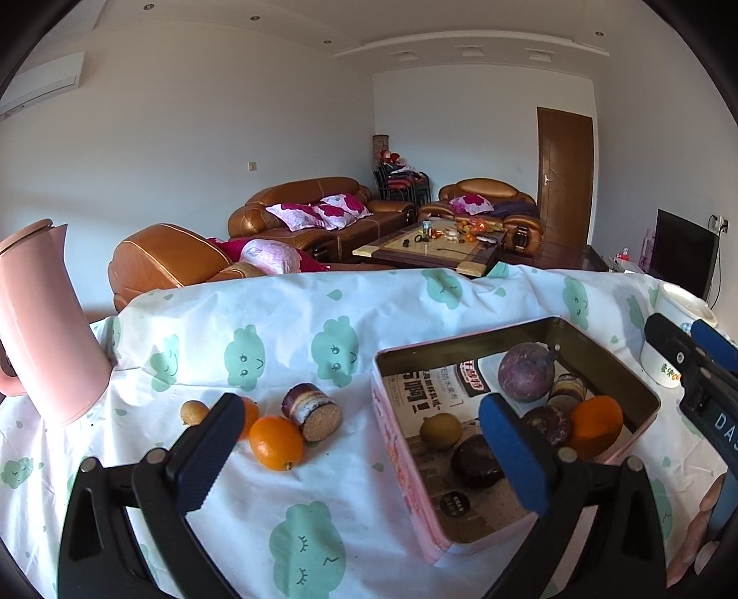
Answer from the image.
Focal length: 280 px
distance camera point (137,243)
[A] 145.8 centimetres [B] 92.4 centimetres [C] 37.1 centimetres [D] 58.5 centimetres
[B]
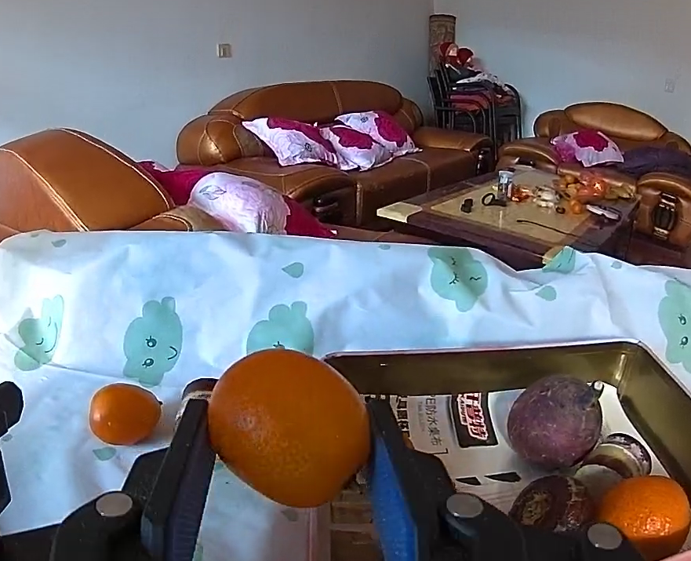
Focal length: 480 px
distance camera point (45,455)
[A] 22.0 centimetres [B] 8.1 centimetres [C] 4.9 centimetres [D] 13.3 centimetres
[A]
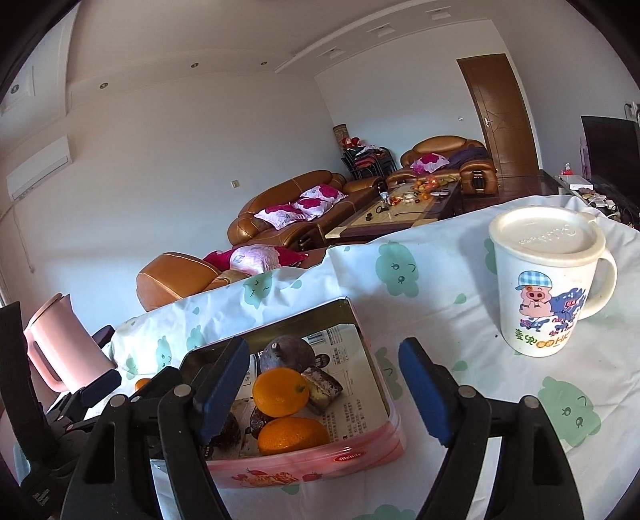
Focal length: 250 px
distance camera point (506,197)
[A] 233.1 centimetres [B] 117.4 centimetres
[A]
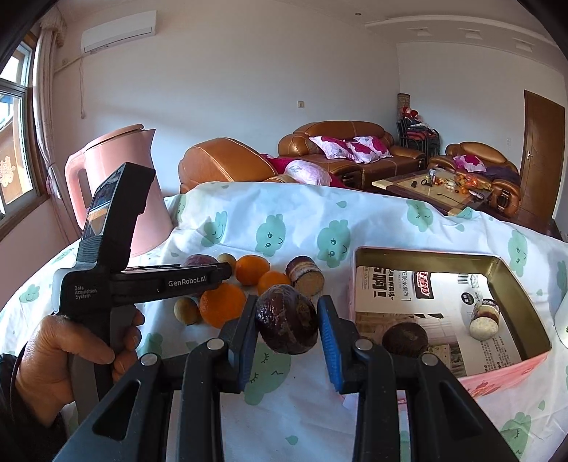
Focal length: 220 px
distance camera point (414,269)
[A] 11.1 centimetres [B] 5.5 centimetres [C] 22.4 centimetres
[C]
